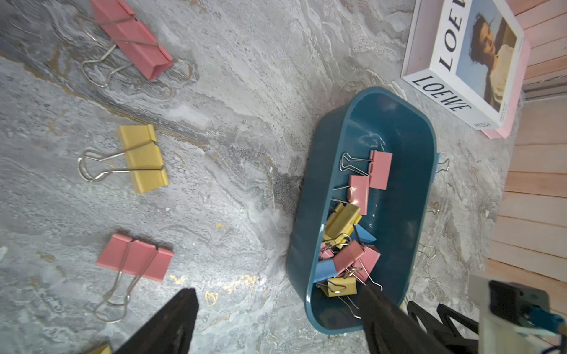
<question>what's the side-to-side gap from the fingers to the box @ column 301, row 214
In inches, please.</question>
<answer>Right by 1.1 in</answer>
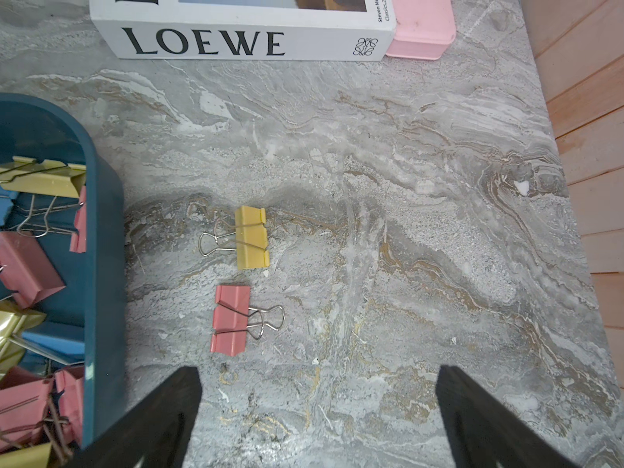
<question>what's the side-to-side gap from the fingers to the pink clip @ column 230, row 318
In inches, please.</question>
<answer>Left by 3.0 in</answer>
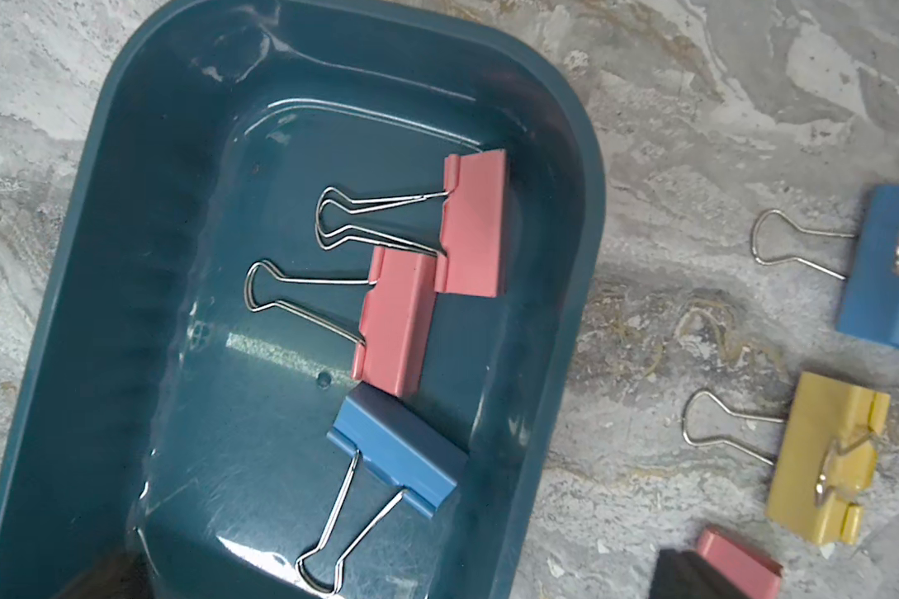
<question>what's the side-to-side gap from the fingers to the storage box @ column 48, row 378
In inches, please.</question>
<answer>Left by 4.8 in</answer>
